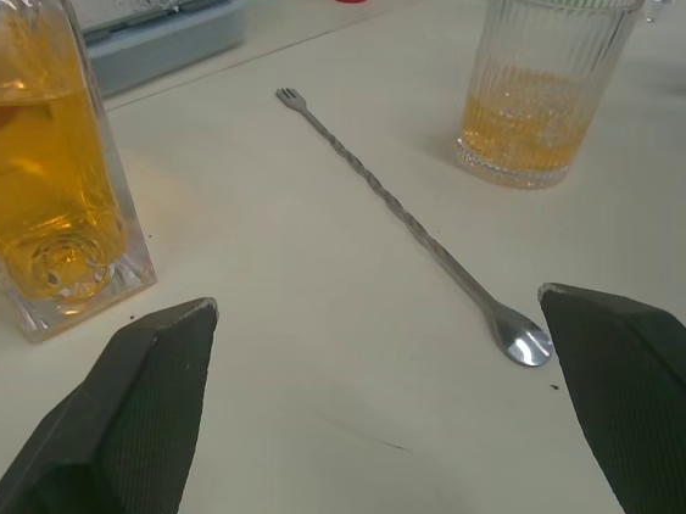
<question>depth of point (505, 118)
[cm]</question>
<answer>Roughly 25.2 centimetres</answer>
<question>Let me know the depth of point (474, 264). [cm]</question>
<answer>Roughly 21.4 centimetres</answer>
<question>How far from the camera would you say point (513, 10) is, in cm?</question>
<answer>Roughly 22.2 centimetres</answer>
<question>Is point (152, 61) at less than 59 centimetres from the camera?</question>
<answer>Yes</answer>
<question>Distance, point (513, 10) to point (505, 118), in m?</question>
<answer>Roughly 0.052 metres</answer>
